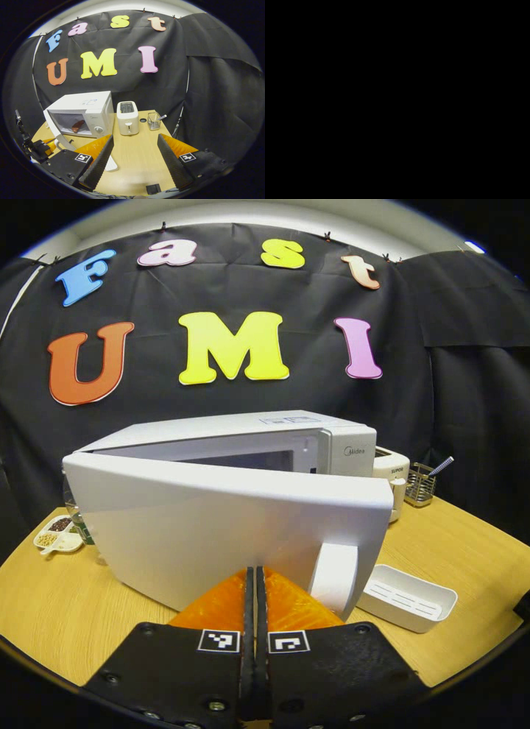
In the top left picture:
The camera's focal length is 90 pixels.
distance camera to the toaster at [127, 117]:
0.477 m
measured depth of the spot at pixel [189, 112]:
0.865 m
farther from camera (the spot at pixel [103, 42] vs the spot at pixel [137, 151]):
the spot at pixel [103, 42]
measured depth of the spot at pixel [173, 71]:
0.815 m
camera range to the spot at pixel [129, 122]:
0.482 m
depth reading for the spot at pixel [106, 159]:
0.087 m
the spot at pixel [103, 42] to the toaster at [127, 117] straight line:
0.840 m
